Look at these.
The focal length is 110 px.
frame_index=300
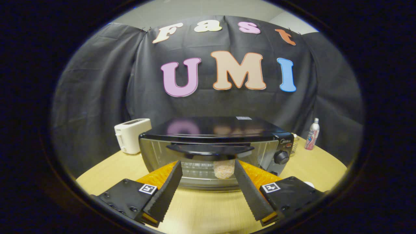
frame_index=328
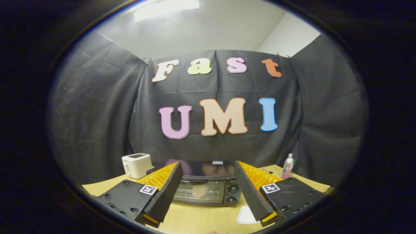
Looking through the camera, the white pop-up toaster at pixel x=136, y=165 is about 19 inches away.
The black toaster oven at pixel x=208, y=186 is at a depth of 11 inches.
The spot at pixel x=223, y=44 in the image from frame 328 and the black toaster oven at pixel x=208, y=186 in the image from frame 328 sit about 82 inches from each other.
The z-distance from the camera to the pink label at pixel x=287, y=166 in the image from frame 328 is 18 inches.
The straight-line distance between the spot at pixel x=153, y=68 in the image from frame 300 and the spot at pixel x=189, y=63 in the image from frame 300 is 12 inches.
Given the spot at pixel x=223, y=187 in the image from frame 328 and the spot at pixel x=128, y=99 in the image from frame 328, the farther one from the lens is the spot at pixel x=128, y=99 in the image from frame 328.
